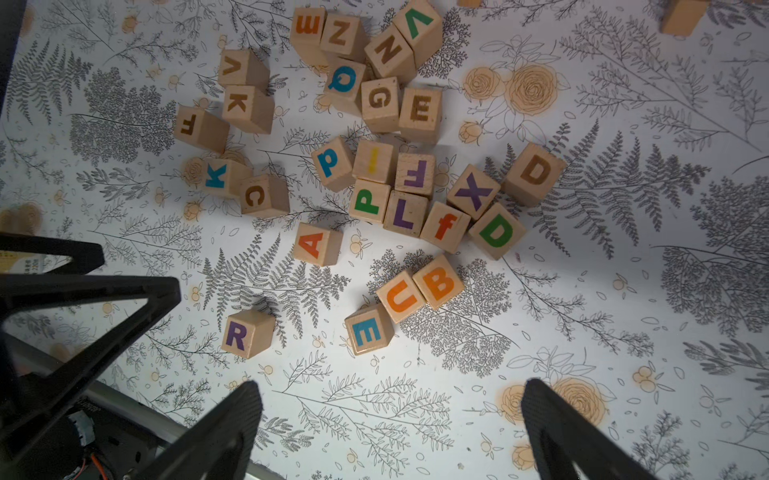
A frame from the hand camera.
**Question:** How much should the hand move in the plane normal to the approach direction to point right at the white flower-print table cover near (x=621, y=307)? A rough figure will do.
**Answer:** Right 18 centimeters and down 5 centimeters.

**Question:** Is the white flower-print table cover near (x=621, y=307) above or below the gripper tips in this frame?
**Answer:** Above.

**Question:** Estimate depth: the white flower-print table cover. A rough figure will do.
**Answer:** About 21 centimeters.

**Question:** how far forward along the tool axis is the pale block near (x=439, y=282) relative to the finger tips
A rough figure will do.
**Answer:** About 11 centimeters.

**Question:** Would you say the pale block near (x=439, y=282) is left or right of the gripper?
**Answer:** Right.

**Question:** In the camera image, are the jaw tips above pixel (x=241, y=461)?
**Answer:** Yes.

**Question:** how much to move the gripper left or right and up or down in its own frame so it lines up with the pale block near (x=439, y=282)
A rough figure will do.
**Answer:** Right 4 centimeters and down 3 centimeters.

